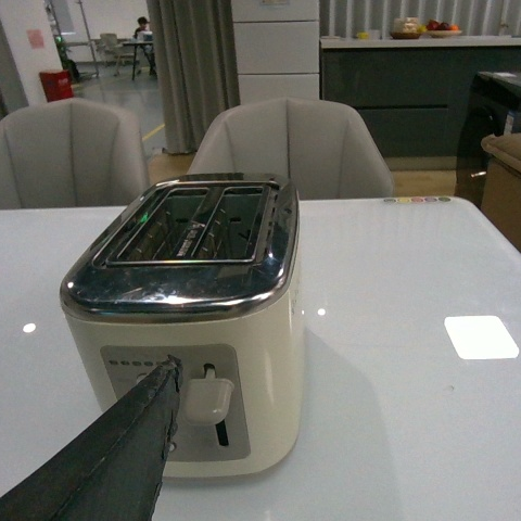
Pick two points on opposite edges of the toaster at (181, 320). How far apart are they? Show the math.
Actual size ≈ 27.2 cm
Opposite edges: (177, 178), (186, 477)
Apparent size = √((186 - 177)² + (477 - 178)²) = 299 px
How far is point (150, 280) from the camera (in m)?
0.269
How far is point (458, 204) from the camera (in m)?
0.845
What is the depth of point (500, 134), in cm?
184.6
